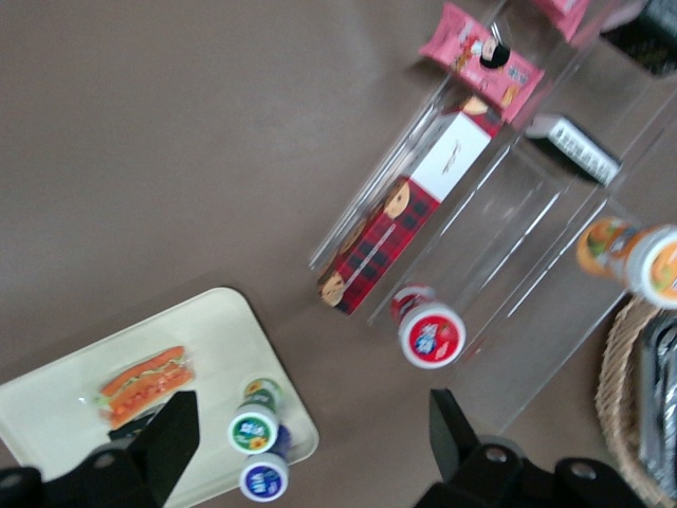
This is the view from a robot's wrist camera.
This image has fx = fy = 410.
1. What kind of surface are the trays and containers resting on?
A plain brownish-grey surface
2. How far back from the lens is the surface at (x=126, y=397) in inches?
18.1
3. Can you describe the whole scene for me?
A cream-white tray at the lower left holds a sandwich with a sausage-like filling and two small white-capped bottles. To the right, a clear plastic organizer holds a red plaid box with cookie pictures, pink snack packets, dark boxes and a white-capped bottle. An orange-labelled bottle and part of a woven basket are at the right edge, and black gripper parts show at the bottom.
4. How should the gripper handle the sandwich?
Hold it gently with light pressure so the bread and filling don't get squashed.
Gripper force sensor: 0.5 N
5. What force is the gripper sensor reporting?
0.5 N
